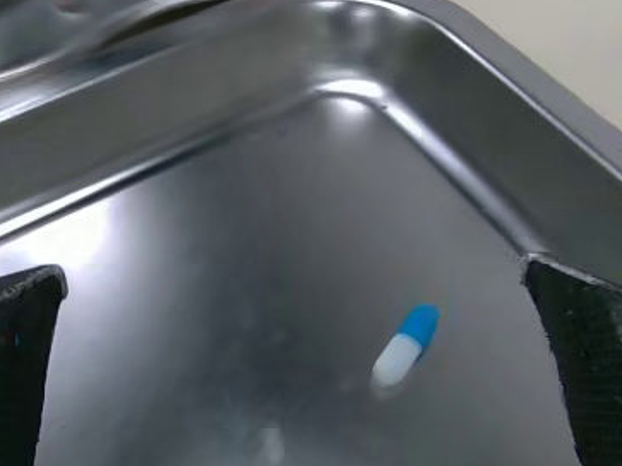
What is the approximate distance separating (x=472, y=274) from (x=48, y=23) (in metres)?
0.173

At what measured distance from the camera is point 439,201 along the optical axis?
0.188 meters

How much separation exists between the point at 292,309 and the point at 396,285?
27 mm

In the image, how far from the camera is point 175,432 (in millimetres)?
147

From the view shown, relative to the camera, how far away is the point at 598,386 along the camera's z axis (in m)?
0.087

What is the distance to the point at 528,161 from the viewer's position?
0.592ft

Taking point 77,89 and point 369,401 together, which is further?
point 77,89

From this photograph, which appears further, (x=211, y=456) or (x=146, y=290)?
(x=146, y=290)

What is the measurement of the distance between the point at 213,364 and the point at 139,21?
0.349 ft

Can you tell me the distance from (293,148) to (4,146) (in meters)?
0.082

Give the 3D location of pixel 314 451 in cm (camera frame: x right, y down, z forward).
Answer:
(0.0, 4.7, 14.6)

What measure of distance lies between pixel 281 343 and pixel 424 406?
35 millimetres

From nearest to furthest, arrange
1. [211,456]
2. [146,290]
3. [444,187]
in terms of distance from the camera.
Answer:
[211,456] → [146,290] → [444,187]

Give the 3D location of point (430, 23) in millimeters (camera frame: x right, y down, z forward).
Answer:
(34, -60, 197)

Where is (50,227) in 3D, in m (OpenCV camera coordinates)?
(-0.072, -0.002, 0.178)

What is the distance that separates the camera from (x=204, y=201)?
18.6 cm

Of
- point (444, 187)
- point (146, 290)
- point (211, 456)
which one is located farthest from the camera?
point (444, 187)

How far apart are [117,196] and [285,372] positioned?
0.071m

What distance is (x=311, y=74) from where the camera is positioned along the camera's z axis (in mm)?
208

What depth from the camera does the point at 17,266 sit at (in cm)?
16.9

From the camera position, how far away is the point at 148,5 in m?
0.203

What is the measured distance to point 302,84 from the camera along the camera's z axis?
0.682 feet

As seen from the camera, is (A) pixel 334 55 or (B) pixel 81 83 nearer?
(B) pixel 81 83
